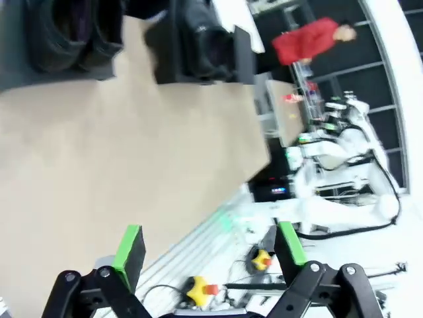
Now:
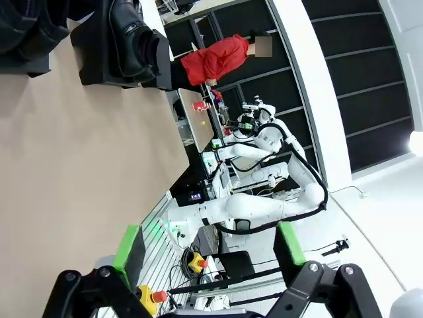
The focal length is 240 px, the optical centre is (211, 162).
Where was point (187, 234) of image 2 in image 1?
[256, 231]
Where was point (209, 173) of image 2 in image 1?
[293, 169]
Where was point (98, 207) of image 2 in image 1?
[162, 202]
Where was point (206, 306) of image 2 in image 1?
[260, 304]
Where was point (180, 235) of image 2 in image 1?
[248, 231]
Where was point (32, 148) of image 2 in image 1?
[100, 147]
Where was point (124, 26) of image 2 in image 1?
[195, 26]
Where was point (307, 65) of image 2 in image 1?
[399, 61]
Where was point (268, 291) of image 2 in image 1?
hidden
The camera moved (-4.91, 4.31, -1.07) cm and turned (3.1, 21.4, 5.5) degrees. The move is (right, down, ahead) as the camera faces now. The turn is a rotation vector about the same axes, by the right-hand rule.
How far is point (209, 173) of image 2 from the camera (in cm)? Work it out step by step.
Same point in image 1: (293, 169)
Lens distortion: small
With the camera's turn undone = (293, 169) rotated by (-3.1, -21.4, -5.5) degrees = (201, 178)
Shift in x = 201 - 209 = -8 px, too small to triangulate
Depth ~ 221.1 cm
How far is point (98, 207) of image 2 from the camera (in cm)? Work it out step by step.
Same point in image 1: (162, 202)
Lens distortion: too large to triangulate
Depth ~ 46.7 cm
